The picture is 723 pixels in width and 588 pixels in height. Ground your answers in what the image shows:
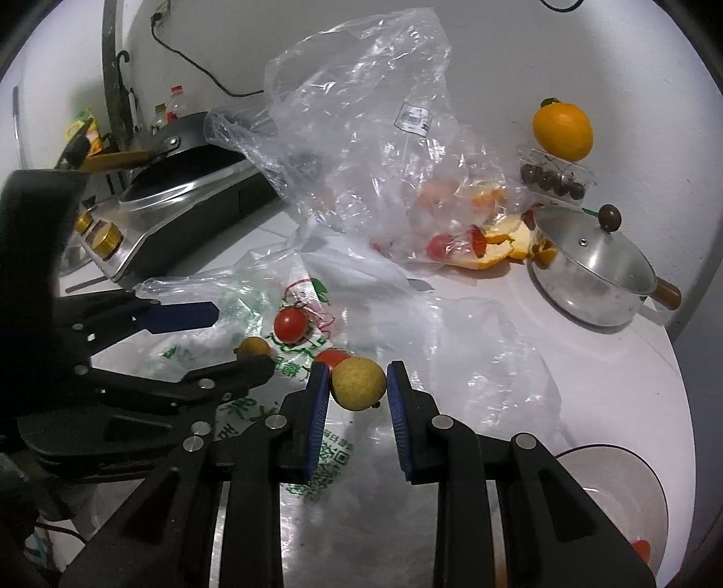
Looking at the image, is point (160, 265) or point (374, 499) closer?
point (374, 499)

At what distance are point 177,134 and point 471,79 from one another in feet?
1.68

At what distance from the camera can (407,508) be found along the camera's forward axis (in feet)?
0.39

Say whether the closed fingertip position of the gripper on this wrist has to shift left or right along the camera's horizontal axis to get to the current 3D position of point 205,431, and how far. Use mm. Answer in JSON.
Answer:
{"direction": "left", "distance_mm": 48}

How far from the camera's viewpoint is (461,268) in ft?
0.93

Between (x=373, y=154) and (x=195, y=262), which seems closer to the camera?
(x=373, y=154)

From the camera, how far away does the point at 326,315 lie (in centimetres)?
20.4

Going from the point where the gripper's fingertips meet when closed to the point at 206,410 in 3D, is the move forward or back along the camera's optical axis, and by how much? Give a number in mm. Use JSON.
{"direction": "back", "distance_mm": 36}

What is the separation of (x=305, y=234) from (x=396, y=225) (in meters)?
0.09

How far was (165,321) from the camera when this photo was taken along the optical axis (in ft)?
0.49

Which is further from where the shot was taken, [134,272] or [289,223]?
[289,223]

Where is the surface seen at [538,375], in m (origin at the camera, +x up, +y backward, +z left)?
(-0.042, -0.120, -0.096)

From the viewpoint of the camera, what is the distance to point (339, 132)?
0.23 meters

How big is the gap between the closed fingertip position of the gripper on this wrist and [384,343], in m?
0.07

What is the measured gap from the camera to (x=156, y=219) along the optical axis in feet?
0.78

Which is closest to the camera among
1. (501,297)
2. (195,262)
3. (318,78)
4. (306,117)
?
(318,78)

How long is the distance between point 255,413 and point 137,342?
15.2 cm

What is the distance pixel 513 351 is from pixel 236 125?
44.5 cm

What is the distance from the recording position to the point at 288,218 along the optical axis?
0.38m

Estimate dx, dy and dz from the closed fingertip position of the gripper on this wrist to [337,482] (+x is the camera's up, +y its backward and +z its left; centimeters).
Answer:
(-7.2, -0.6, 1.2)

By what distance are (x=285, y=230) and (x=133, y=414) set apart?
316 millimetres

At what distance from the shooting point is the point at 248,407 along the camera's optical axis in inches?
6.80

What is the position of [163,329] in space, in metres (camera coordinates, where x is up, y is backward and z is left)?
(-0.022, -0.149, 0.126)

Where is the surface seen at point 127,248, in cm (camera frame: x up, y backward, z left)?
(4.7, -20.9, 23.4)

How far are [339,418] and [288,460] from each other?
110 mm

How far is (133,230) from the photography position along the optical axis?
229mm

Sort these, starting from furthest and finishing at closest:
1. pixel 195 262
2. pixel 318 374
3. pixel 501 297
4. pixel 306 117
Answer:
pixel 195 262, pixel 501 297, pixel 306 117, pixel 318 374
